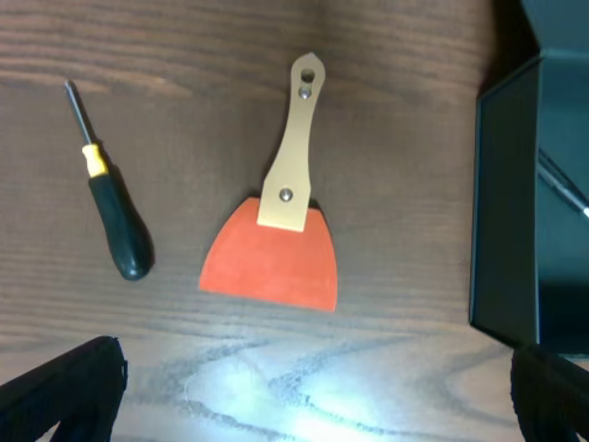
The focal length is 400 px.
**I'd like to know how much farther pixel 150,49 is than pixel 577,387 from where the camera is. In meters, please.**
0.231 metres

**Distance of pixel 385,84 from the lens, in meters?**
0.304 metres

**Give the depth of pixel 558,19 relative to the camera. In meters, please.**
0.239 metres

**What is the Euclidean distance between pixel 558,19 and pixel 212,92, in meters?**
0.238 metres

